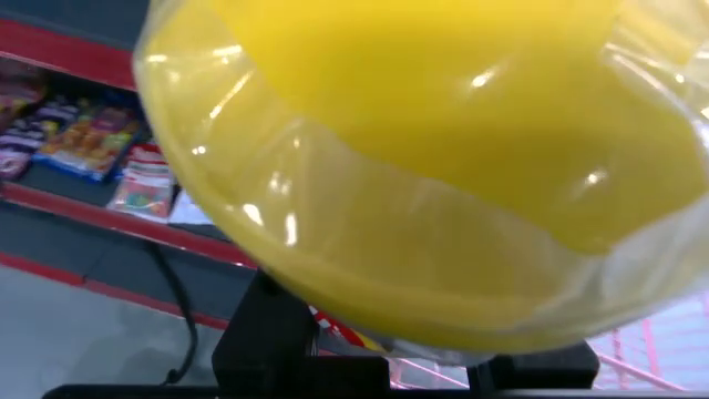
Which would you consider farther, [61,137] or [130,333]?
[130,333]

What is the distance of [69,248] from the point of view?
1.083 m

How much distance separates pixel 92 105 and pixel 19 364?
735 millimetres

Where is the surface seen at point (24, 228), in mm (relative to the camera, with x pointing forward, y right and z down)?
(1101, -997, 86)

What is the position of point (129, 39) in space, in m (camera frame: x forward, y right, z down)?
(0.391, -0.243, -0.173)

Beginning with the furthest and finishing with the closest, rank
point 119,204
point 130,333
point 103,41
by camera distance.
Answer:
point 130,333 > point 119,204 > point 103,41

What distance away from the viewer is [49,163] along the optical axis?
30.01 inches

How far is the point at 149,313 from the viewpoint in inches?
41.91

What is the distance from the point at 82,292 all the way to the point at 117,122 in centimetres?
57.5

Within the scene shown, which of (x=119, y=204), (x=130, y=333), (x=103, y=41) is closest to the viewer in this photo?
(x=103, y=41)

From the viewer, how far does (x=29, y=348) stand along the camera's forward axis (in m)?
1.004

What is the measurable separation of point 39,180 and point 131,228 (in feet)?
0.730

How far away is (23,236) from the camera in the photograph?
108.9 cm

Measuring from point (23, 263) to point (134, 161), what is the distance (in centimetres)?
64.0

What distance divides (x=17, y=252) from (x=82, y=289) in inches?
8.43

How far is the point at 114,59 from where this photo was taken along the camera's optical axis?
1.278ft

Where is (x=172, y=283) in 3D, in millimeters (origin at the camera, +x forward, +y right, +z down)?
(1057, -529, 241)

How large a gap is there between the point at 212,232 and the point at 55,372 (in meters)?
0.708

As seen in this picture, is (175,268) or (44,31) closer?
(44,31)

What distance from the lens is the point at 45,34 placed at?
396 mm

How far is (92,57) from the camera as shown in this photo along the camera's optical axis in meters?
0.394

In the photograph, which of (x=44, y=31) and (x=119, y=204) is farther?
(x=119, y=204)

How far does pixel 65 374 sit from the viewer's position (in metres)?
0.984
